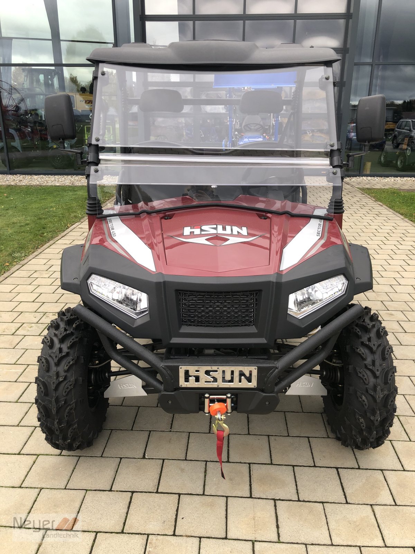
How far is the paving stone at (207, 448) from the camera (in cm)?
276.6
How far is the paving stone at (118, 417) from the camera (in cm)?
302.7
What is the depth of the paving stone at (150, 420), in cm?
300.2
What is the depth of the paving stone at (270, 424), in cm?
296.7
